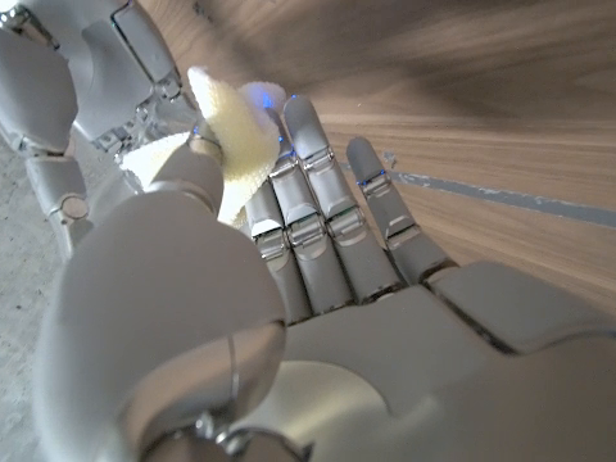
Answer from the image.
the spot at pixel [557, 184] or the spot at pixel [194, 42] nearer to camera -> the spot at pixel [557, 184]
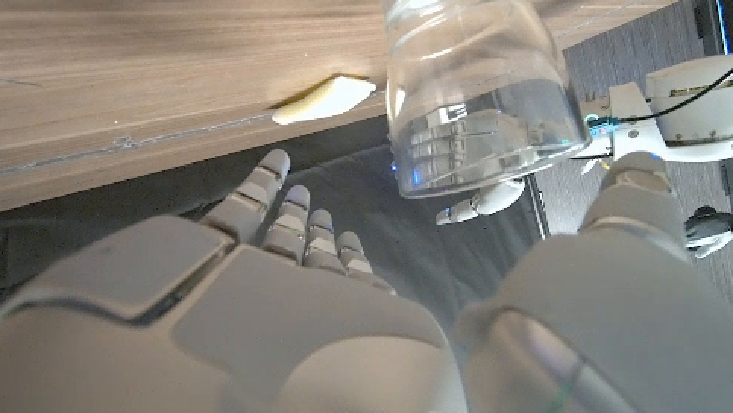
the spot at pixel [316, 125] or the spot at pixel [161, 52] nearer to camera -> the spot at pixel [161, 52]
